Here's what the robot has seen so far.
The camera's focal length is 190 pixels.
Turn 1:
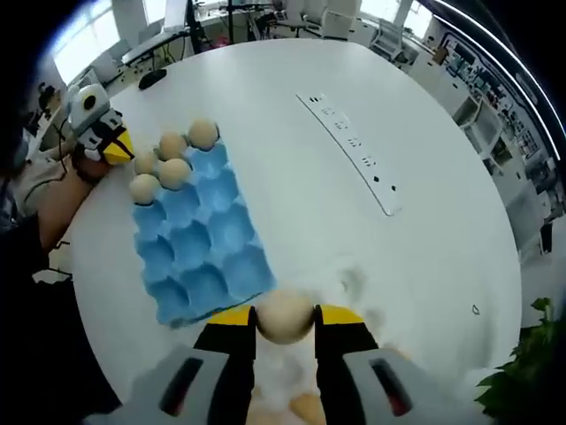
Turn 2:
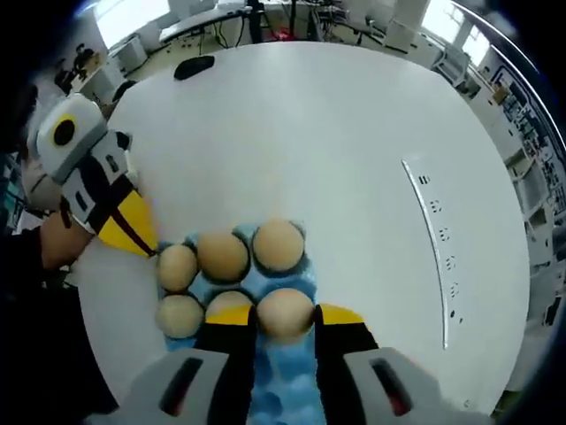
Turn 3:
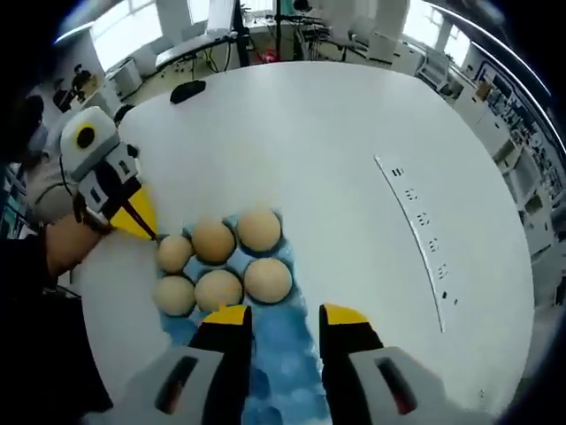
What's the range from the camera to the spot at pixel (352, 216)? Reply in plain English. The distance from the camera to the spot at pixel (352, 216) is 22.4 cm.
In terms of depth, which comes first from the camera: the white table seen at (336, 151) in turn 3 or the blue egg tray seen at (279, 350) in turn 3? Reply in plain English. Of the two, the white table seen at (336, 151) in turn 3 and the blue egg tray seen at (279, 350) in turn 3, the one nearest the camera is the blue egg tray.
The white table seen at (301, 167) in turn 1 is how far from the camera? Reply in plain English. The distance from the camera to the white table seen at (301, 167) in turn 1 is 25.9 cm.
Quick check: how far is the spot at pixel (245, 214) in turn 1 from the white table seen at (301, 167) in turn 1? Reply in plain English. Measured in 3D, the distance from the spot at pixel (245, 214) in turn 1 to the white table seen at (301, 167) in turn 1 is 11.2 cm.
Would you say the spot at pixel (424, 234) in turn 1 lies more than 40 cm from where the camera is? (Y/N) N.
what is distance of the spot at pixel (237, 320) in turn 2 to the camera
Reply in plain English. Along the camera's viewing axis, the spot at pixel (237, 320) in turn 2 is 8.1 cm out.
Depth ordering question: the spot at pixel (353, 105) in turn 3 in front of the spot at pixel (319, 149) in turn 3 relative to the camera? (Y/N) N.
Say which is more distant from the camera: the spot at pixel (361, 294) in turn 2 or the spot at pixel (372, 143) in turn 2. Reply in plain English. For the spot at pixel (361, 294) in turn 2 versus the spot at pixel (372, 143) in turn 2, the deeper object is the spot at pixel (372, 143) in turn 2.
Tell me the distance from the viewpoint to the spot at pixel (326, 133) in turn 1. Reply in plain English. The image puts the spot at pixel (326, 133) in turn 1 at a depth of 28.9 cm.
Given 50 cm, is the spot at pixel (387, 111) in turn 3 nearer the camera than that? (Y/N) Y.
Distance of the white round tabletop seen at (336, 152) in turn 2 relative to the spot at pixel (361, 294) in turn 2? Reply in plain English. In the real scene, the spot at pixel (361, 294) in turn 2 and the white round tabletop seen at (336, 152) in turn 2 are separated by 17.4 cm, point to point.
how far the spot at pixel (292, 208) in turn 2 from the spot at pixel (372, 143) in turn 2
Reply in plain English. The vector from the spot at pixel (292, 208) in turn 2 to the spot at pixel (372, 143) in turn 2 has a length of 15.6 cm.
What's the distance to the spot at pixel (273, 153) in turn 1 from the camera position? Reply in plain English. Relative to the camera, the spot at pixel (273, 153) in turn 1 sits at a depth of 26.4 cm.
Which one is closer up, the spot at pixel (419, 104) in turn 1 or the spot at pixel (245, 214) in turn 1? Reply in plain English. Of the spot at pixel (419, 104) in turn 1 and the spot at pixel (245, 214) in turn 1, nearest the camera position is the spot at pixel (245, 214) in turn 1.
